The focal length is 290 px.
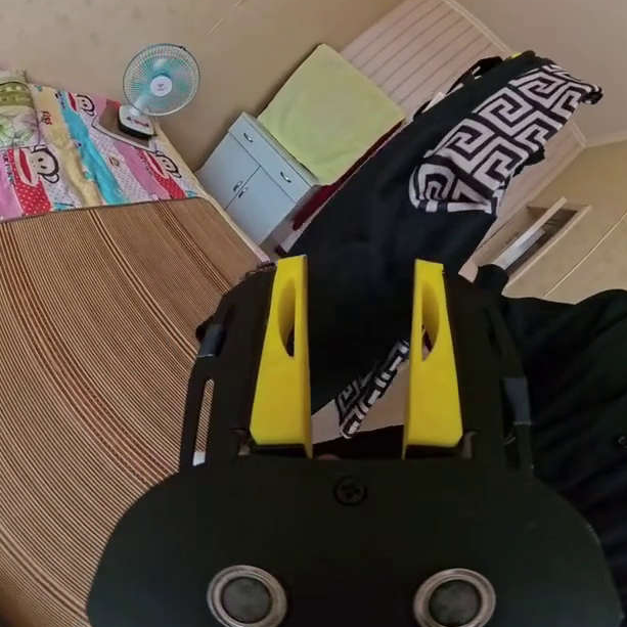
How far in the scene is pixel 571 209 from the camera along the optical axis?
1398 mm

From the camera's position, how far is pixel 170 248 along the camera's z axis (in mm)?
929

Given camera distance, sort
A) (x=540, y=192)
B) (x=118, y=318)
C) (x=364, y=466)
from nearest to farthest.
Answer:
(x=364, y=466)
(x=118, y=318)
(x=540, y=192)

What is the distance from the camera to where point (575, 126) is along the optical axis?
1.64 m

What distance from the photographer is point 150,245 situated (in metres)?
0.86

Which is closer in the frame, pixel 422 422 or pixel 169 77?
pixel 422 422

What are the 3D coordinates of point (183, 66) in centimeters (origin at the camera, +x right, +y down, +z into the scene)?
(-64.2, -103.5, 91.4)

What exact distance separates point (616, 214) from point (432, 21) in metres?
2.46

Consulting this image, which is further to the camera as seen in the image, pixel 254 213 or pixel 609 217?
pixel 254 213

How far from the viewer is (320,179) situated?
2107 millimetres

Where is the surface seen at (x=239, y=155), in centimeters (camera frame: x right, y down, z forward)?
(-62.9, -121.2, 204.7)

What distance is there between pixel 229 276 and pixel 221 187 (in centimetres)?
148.5

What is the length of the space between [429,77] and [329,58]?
0.97m

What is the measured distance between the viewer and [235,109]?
6.158 ft

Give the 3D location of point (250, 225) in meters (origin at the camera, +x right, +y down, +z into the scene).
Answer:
(-0.524, -0.684, 2.230)

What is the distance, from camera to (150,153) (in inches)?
44.13

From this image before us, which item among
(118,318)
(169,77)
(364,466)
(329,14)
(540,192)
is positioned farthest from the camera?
(540,192)

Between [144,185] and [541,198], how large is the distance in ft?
9.71

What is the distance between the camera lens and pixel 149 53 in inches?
31.36

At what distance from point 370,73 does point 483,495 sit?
297.3 centimetres

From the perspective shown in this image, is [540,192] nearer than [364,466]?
No

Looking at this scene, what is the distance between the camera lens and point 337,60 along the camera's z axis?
1720mm

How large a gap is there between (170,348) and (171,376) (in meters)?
0.08
